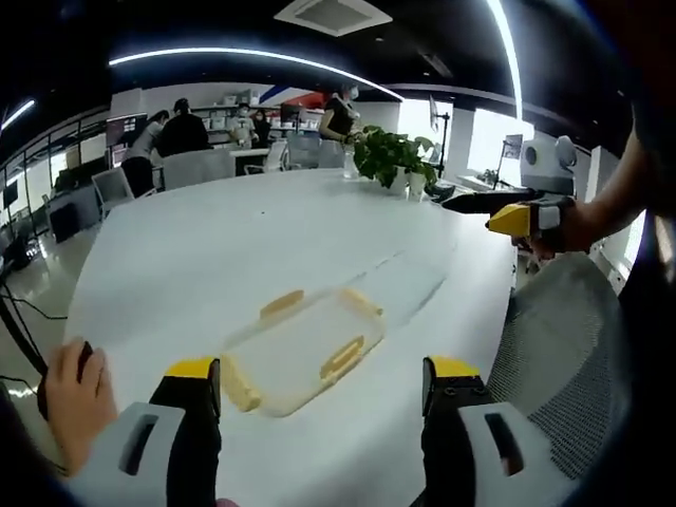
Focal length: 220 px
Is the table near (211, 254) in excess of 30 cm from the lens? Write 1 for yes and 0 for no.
1
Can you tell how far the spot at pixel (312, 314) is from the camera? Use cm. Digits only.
27.7
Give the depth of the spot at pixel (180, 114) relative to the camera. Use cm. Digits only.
164.7
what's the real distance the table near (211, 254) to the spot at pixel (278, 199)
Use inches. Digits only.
14.9
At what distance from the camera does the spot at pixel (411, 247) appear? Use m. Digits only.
0.470
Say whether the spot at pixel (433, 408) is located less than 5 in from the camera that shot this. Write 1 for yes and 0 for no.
1
